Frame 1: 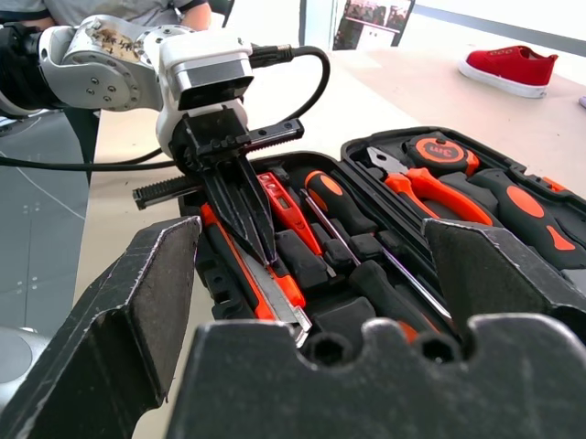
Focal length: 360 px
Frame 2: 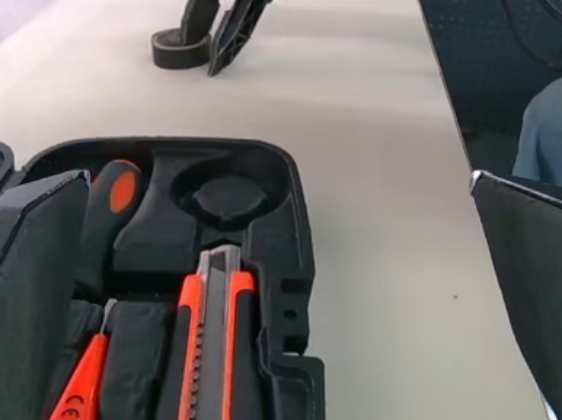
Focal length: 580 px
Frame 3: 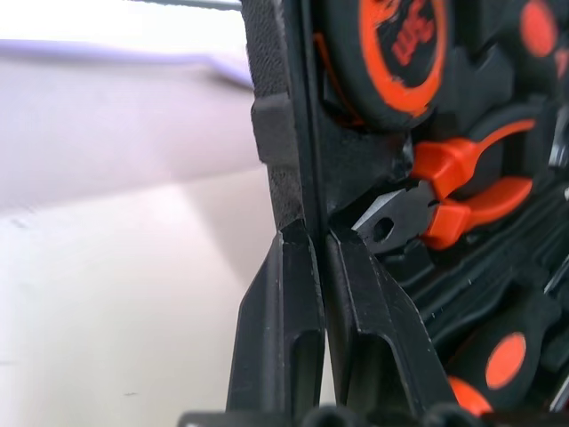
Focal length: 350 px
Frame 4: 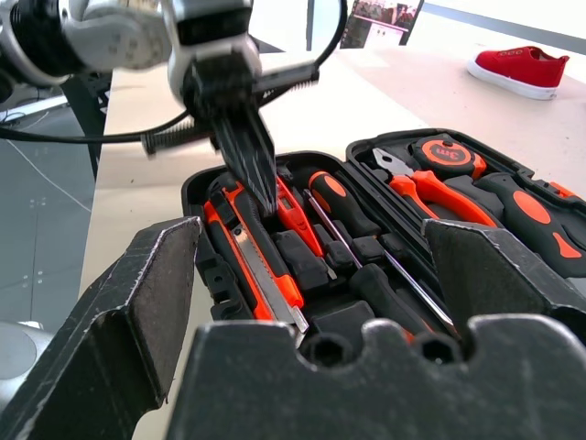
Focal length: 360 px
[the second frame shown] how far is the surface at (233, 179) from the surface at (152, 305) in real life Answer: 8.9 cm
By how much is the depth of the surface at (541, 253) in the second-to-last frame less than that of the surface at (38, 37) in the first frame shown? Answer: 10.1 cm
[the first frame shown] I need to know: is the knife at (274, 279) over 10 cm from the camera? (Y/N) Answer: Y
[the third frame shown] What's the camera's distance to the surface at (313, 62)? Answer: 8.3 cm
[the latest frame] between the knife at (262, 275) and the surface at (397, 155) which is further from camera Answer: the surface at (397, 155)
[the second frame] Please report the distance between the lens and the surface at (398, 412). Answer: 20.8 cm
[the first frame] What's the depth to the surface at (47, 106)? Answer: 28.1 cm
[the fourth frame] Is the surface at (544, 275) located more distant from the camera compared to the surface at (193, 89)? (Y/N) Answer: N
